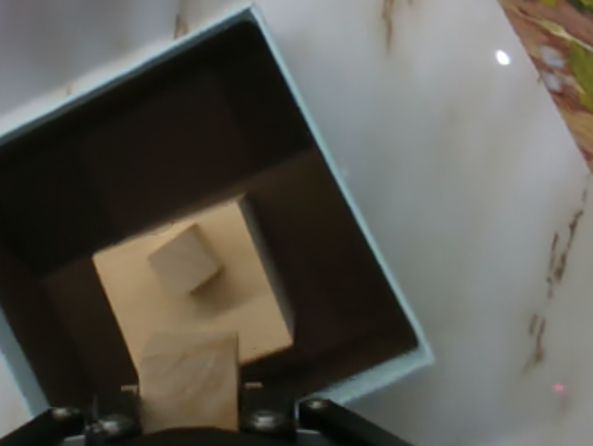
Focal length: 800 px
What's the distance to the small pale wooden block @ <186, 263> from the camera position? about 28.7cm
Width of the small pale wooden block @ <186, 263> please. about 2.0cm
